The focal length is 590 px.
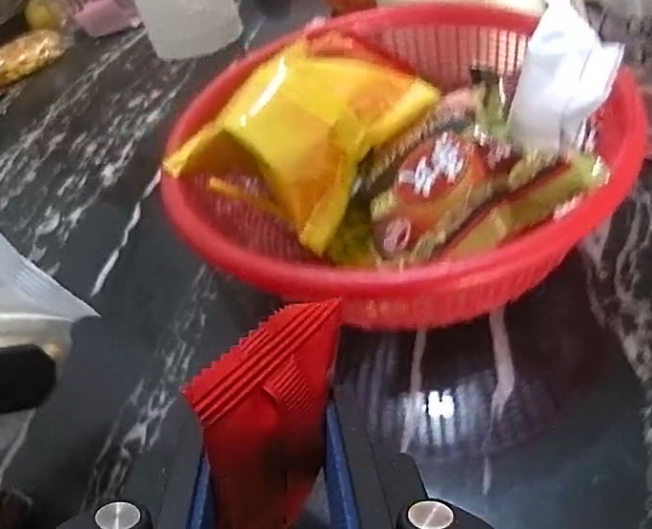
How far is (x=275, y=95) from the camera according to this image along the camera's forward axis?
18.4 centimetres

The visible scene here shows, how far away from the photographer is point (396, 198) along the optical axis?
0.179 metres

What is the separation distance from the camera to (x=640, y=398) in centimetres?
16.6

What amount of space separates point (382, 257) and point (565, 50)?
0.090m

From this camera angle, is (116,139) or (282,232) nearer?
(282,232)

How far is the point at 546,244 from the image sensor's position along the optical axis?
0.144 metres

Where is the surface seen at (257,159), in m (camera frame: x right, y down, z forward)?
(-0.021, -0.033, 0.182)

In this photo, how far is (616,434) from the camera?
160mm

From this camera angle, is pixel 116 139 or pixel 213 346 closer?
pixel 213 346

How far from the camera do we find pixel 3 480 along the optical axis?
193mm

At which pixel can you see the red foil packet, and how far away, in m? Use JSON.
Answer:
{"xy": [271, 419], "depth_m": 0.105}

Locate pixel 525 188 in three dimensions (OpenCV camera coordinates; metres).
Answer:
(0.059, -0.022, 0.165)

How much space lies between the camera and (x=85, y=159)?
0.349 metres

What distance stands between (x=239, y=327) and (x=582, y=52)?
0.159 m

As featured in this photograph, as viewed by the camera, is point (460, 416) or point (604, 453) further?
point (460, 416)

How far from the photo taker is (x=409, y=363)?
0.648 ft

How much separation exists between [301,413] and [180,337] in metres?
0.129
